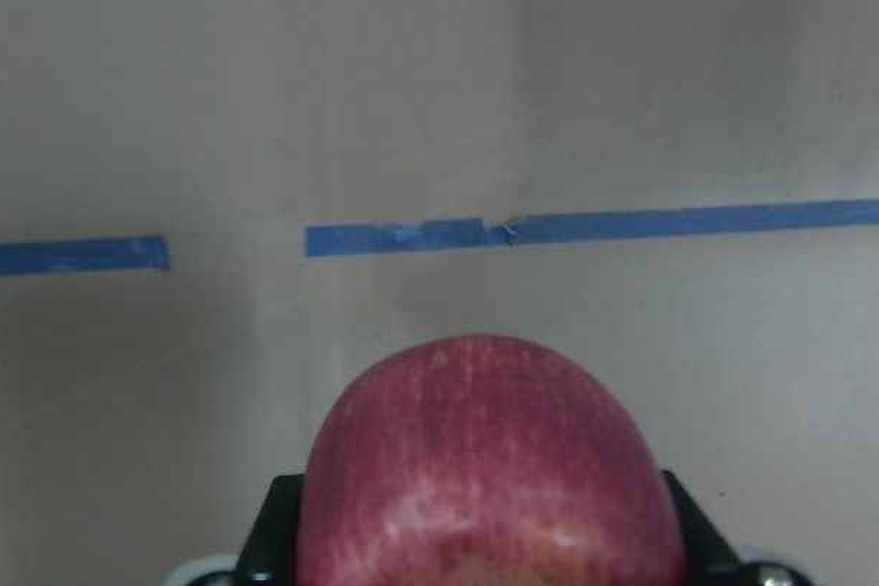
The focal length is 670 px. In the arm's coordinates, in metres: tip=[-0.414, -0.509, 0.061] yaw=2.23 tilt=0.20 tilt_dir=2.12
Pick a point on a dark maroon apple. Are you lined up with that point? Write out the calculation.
Dark maroon apple: at (480, 473)
Spot straight below the gripper: (470, 498)
Error right in the image ≈ -0.003 m
Error up in the image ≈ 0.015 m
Image right, in the arm's axes = (cos(yaw), sin(yaw)) = (cos(2.23), sin(2.23)) = (-0.612, 0.790)
Image up, in the arm's axes = (-sin(yaw), cos(yaw)) = (-0.790, -0.612)
Move = error right × image right + error up × image up = -0.003 × (-0.612, 0.790) + 0.015 × (-0.790, -0.612) = (-0.010, -0.012) m
Goal = tip + move = (-0.414, -0.509) + (-0.010, -0.012) = (-0.424, -0.521) m
Distance to move = √((-0.010)² + (-0.012)²) = 0.016 m
Lined up (within 0.02 m)? 0.016 < 0.02, so yes
